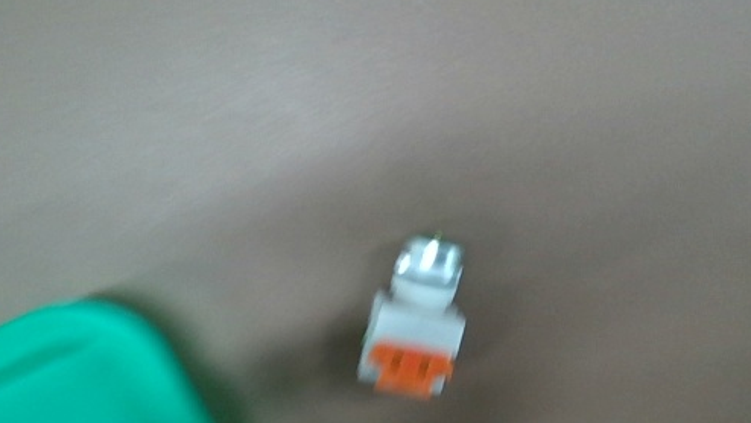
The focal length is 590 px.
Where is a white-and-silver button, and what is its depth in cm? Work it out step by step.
Pixel: (415, 323)
Edges: (400, 393), (437, 236)
Size in pixels = √((437 − 400)² + (393 − 236)²) = 161 px
Physical size ≈ 6.9 cm
Distance = focal length × physical size / size in pixels = 590 × 6.9 / 161 = 25.3 cm
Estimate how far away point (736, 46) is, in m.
0.27
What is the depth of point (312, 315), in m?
0.27
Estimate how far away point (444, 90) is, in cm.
26.0
